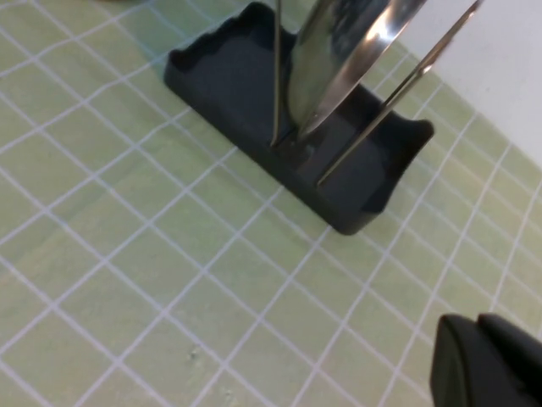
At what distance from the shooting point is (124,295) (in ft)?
1.04

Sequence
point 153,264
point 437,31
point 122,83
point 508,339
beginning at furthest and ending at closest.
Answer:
point 437,31 → point 122,83 → point 153,264 → point 508,339

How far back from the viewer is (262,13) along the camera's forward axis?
0.48 metres

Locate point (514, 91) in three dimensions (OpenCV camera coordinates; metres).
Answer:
(0.255, -0.129, 0.540)

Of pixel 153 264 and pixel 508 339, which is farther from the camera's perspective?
pixel 153 264

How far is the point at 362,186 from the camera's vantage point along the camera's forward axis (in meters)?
0.45

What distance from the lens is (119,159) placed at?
0.36 meters

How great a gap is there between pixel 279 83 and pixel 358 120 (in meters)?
0.15

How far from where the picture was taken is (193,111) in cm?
40.8

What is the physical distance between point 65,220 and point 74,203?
0.043ft

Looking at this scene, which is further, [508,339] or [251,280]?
[251,280]

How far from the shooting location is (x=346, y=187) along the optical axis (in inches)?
17.26

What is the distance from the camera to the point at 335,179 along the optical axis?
0.44 meters

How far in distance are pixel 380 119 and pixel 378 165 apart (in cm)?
13.1

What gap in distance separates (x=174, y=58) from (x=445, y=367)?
0.35 m

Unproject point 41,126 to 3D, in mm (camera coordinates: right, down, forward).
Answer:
(-153, -59, 348)

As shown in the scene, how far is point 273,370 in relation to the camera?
1.087ft
